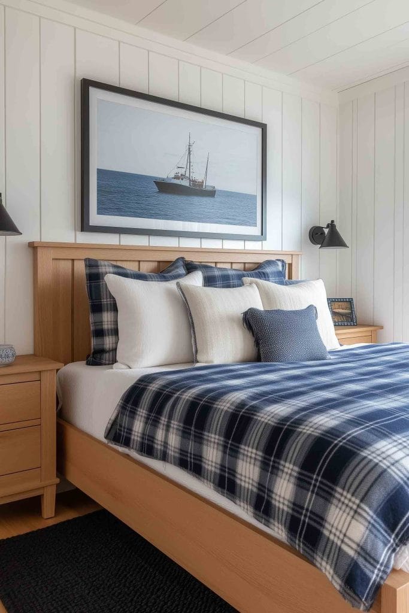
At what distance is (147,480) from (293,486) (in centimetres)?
68

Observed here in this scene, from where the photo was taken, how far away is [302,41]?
9.86 ft

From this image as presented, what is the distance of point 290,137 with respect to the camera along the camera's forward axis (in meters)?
3.63

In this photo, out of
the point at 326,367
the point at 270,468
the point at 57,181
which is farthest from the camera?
the point at 57,181

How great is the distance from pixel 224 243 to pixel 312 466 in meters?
2.15

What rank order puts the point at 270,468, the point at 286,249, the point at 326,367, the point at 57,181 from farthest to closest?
the point at 286,249
the point at 57,181
the point at 326,367
the point at 270,468

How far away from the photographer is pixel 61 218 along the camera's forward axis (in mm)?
2619

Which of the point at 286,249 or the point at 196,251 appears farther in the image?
the point at 286,249

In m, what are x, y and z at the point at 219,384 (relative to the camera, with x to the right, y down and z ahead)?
(0.05, 0.26, 1.78)

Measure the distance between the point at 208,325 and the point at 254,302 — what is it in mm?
307

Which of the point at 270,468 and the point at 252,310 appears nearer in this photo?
the point at 270,468

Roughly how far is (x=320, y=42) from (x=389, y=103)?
0.80 metres

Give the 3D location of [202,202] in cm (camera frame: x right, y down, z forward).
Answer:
(-1, -62, 313)

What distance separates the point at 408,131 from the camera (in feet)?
11.4

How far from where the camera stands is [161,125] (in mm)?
2938

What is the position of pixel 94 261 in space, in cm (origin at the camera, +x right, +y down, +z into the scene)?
(-52, -21, 249)

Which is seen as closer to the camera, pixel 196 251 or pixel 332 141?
pixel 196 251

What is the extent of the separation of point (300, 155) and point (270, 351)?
195 cm

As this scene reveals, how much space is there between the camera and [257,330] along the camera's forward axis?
231 cm

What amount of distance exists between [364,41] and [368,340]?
1870mm

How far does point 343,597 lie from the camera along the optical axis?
3.65 ft

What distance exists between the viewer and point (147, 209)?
2.90m

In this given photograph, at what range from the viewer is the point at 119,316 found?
7.70ft
